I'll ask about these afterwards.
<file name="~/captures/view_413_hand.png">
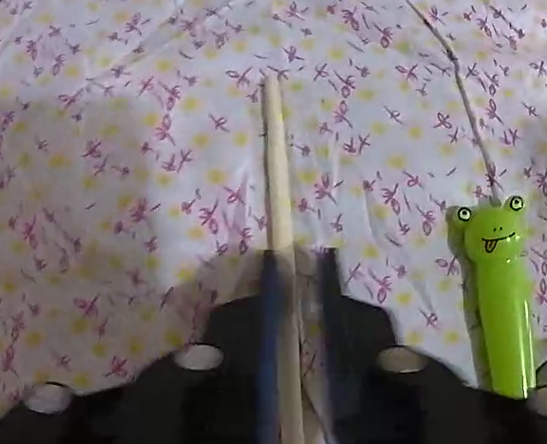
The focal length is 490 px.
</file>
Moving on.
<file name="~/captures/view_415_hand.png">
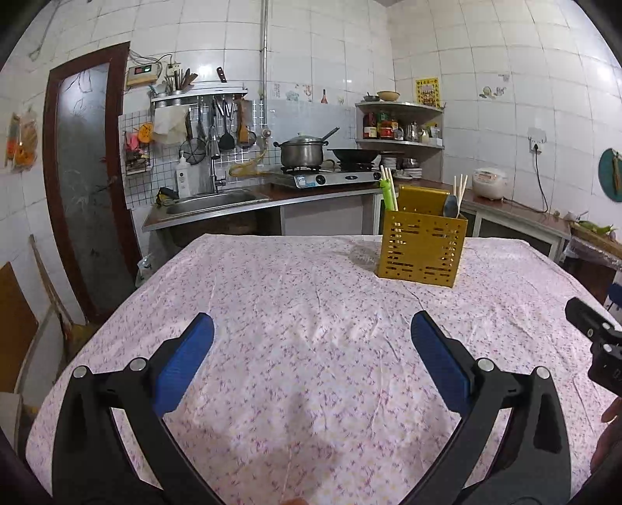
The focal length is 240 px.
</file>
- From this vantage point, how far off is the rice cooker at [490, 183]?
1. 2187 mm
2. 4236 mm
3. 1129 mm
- 3
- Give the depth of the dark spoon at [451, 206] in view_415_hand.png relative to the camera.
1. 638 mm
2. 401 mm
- 2
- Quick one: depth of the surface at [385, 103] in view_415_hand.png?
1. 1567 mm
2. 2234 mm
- 1
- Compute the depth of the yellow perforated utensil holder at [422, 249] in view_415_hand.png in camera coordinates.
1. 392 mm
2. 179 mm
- 1
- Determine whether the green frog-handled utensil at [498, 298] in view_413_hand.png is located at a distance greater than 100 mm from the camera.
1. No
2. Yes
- 2
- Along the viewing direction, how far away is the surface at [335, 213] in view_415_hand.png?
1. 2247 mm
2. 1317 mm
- 2
